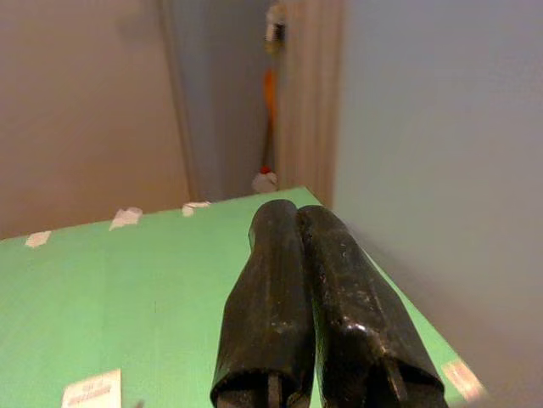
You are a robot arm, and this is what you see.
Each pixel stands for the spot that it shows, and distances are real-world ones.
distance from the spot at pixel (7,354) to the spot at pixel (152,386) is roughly 6.9 inches
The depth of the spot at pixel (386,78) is 15.8 inches.
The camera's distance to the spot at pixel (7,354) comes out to 14.2 inches.
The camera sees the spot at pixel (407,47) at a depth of 14.2 inches.
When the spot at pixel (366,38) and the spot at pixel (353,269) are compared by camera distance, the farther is the spot at pixel (366,38).
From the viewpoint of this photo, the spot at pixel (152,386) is 12.4 inches away.
